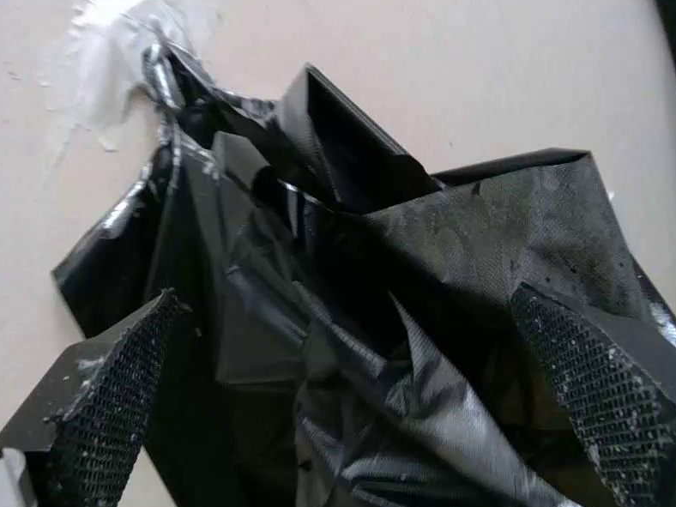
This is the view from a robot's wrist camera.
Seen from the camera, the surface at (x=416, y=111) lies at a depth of 41 cm.
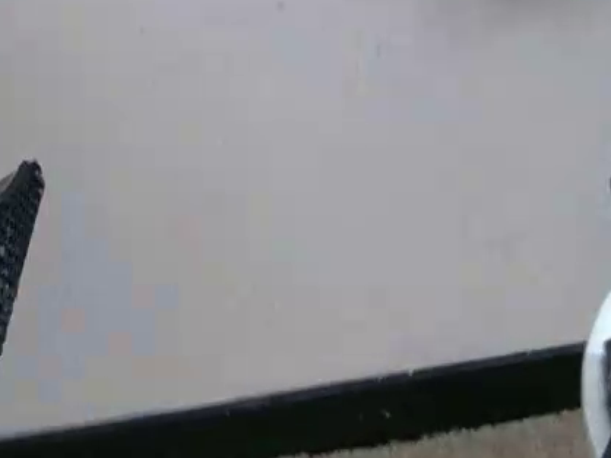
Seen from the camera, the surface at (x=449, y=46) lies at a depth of 57 cm.
